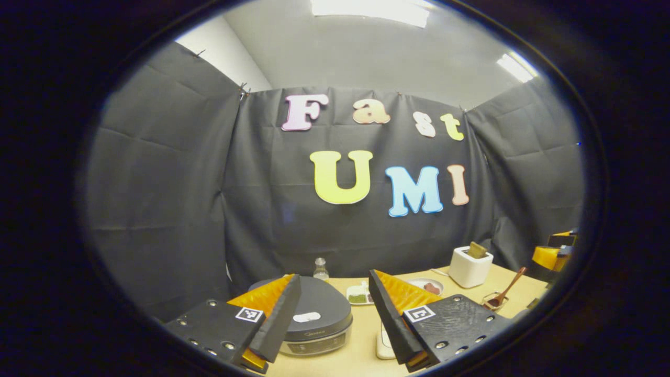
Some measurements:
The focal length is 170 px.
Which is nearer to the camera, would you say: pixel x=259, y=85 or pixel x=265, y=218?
Pixel x=265, y=218.
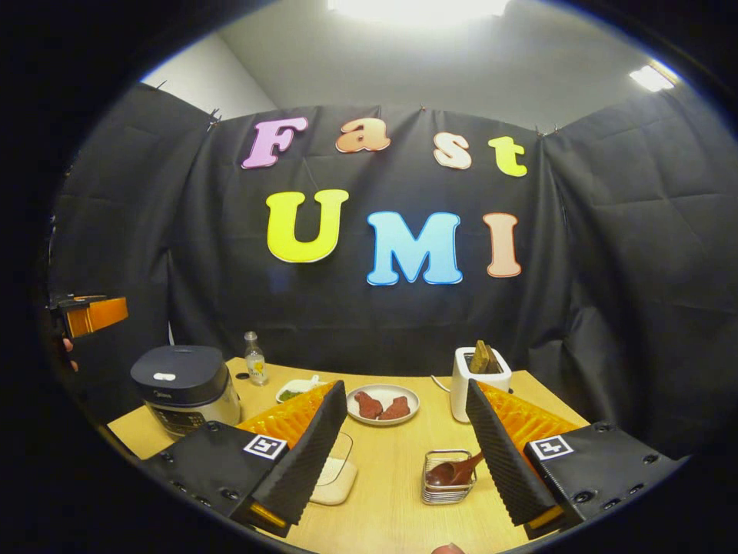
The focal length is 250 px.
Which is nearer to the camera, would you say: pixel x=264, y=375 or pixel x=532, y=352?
Pixel x=264, y=375.
